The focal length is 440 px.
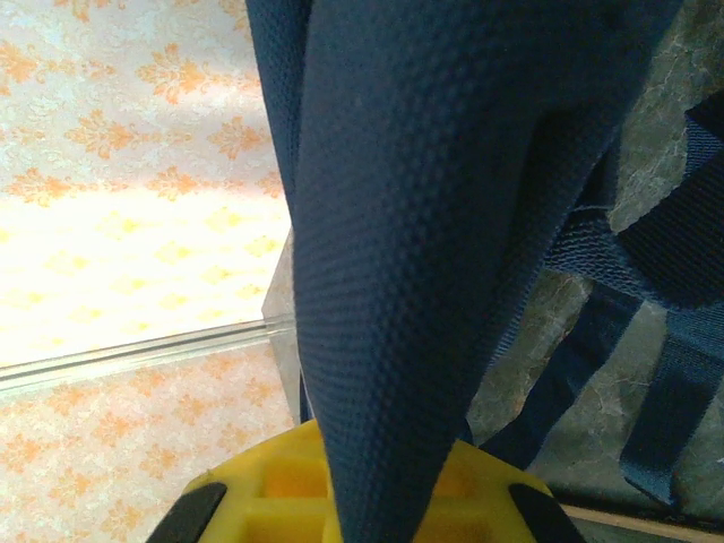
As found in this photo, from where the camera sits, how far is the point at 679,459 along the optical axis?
206 millimetres

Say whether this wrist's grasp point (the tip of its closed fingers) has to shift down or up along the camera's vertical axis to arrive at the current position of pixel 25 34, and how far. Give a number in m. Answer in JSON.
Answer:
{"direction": "up", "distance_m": 0.204}

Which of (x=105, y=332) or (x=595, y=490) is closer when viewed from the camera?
(x=595, y=490)

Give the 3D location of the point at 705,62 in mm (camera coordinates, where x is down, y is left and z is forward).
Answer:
(-83, -137, 178)

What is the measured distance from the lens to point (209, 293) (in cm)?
74.2

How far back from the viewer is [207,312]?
2.627ft

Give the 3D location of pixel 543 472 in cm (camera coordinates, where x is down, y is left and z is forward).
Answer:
(13.1, -11.3, 28.0)

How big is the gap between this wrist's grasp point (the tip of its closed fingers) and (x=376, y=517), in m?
0.036

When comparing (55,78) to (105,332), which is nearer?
(55,78)

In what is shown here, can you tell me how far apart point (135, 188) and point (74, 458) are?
49.3cm

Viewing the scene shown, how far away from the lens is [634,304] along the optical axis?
0.216 meters

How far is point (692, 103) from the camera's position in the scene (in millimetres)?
184

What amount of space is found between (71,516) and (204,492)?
80.8 cm

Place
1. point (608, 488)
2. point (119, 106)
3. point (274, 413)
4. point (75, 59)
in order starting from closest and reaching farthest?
point (608, 488) → point (75, 59) → point (119, 106) → point (274, 413)

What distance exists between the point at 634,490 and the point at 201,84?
44.1 centimetres

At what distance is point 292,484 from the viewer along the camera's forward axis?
2.82 inches

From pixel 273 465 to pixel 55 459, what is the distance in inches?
32.46

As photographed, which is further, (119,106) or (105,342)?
(105,342)

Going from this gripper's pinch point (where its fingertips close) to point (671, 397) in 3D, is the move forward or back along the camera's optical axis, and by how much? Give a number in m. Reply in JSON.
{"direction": "forward", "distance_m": 0.110}

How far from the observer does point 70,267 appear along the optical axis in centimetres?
55.8

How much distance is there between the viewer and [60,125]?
1.267 ft

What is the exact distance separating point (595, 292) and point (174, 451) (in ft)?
2.462

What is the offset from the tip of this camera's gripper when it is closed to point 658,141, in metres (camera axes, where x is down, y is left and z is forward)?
(-0.092, -0.131, 0.104)

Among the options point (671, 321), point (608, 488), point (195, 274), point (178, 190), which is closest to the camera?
point (671, 321)

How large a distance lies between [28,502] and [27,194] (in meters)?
0.500

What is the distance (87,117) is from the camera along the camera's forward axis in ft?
1.275

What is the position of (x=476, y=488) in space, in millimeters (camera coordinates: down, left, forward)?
(32, -16, 63)
